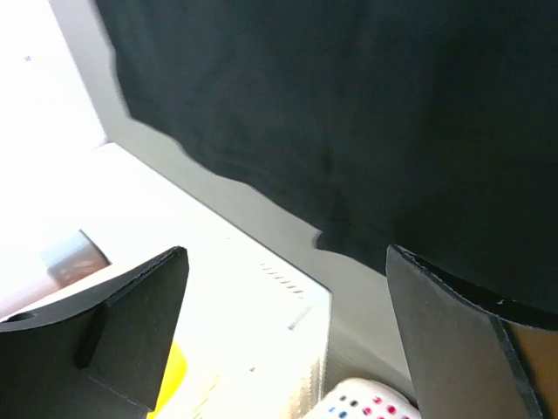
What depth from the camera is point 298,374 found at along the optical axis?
10.68 inches

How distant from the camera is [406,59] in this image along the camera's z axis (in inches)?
4.58

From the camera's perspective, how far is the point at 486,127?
0.11m

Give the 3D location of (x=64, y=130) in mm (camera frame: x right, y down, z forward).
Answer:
(-250, -90, 384)

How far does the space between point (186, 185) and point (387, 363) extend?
0.23m

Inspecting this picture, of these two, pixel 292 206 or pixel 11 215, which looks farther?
pixel 11 215

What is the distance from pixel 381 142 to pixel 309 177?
0.05 meters

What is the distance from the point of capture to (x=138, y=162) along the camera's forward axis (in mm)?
377

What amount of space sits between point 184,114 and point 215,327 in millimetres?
147

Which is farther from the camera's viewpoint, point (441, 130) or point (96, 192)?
point (96, 192)

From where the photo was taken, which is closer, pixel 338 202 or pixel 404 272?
pixel 404 272

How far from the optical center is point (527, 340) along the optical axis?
0.06m

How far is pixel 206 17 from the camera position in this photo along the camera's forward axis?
0.17m

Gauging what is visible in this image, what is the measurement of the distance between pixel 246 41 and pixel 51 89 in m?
0.30

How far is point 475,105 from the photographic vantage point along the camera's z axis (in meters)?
0.11

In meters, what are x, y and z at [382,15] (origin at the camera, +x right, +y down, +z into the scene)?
(0.033, -0.066, 0.114)

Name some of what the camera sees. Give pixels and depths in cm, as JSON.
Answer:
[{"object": "black t-shirt", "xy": [348, 114], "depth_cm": 14.5}]

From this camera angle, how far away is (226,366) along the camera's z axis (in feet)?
0.68
